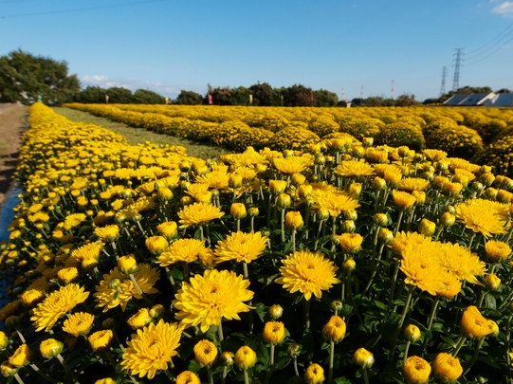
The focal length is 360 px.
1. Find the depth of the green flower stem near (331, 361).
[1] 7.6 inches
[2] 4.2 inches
1
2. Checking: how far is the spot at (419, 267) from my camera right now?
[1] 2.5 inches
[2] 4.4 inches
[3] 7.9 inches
3
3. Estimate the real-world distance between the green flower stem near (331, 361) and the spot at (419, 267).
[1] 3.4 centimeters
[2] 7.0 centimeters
2
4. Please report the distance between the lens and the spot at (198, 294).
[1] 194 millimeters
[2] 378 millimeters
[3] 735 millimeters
1
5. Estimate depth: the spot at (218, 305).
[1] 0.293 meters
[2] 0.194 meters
2
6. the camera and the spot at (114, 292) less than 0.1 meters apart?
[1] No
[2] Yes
1
